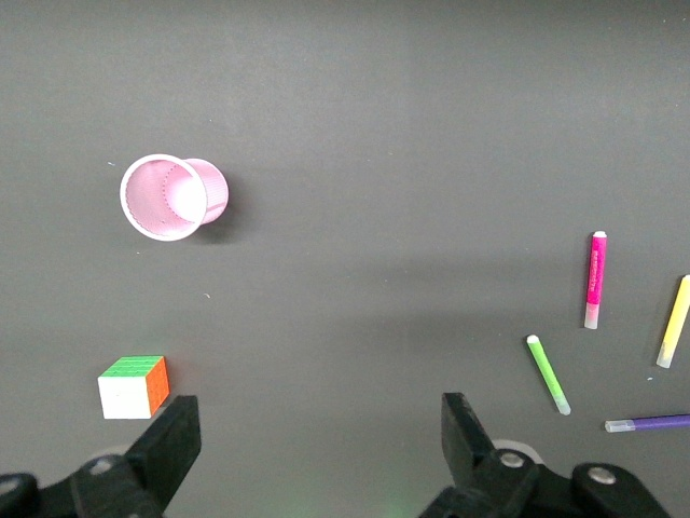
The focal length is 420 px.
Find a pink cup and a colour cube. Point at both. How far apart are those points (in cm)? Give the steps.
Pink cup: pixel (174, 195), depth ≈ 50.6 cm
Colour cube: pixel (134, 387), depth ≈ 52.9 cm
Gap in the image plane ≈ 24.8 cm
Depth gap = 52.9 - 50.6 = 2.3 cm
Straight-line distance = sqrt(gap in the image plane^2 + depth gap^2) = sqrt(24.8^2 + 2.3^2) = 24.9 cm
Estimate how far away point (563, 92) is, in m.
0.497
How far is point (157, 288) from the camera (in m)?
0.557
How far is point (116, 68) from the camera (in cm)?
49.1
